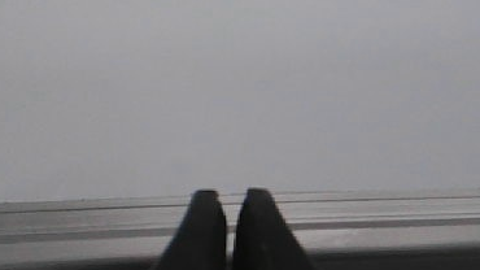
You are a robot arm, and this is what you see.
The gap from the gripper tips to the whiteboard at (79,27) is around 10.4 cm.
